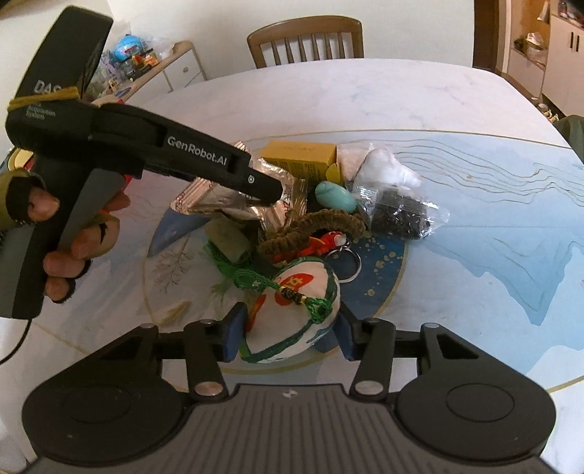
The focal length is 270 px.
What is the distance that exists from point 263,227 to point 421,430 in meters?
0.17

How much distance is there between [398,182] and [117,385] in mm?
210

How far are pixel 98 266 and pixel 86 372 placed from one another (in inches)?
10.75

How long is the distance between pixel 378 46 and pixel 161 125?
47.78 inches

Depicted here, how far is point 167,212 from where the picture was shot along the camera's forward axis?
0.28m

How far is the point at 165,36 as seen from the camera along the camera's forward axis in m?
0.91

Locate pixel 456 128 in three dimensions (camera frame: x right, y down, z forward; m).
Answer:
(0.209, -0.144, 0.272)

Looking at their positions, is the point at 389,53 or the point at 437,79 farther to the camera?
the point at 389,53

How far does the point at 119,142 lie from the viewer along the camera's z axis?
0.10 metres

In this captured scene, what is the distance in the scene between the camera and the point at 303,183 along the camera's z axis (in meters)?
0.23

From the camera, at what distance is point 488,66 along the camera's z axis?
72.38 inches

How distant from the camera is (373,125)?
300 millimetres

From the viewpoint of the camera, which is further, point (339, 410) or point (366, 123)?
point (366, 123)

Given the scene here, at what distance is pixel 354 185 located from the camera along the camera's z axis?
0.21m

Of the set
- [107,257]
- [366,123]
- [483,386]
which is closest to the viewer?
[483,386]

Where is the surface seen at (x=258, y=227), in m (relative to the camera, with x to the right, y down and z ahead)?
(-0.024, -0.013, 0.211)

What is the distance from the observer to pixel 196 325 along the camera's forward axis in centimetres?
9.2

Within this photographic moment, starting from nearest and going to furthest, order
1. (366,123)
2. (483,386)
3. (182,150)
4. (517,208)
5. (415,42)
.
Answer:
(483,386) < (182,150) < (517,208) < (366,123) < (415,42)

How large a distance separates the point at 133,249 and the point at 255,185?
0.19 m

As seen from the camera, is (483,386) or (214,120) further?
(214,120)

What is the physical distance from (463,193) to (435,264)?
0.286 ft

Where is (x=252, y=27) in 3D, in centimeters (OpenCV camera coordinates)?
(-15.7, -93.0, 90.0)

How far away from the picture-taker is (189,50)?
0.94 m
